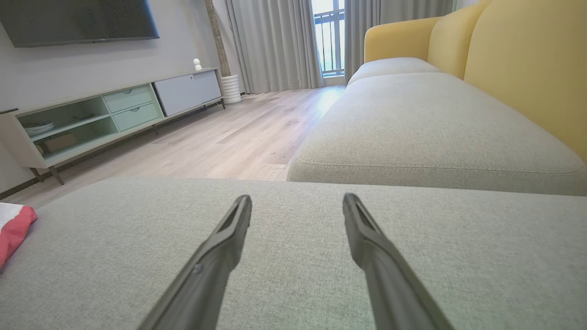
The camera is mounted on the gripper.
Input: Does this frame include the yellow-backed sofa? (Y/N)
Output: Y.
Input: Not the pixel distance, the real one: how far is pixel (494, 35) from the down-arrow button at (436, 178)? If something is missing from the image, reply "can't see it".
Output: can't see it
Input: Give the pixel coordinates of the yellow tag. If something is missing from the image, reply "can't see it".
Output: can't see it
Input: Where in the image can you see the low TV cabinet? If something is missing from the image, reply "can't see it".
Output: (114, 109)
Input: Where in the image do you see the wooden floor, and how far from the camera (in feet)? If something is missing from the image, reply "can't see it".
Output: (229, 137), 6.0 ft
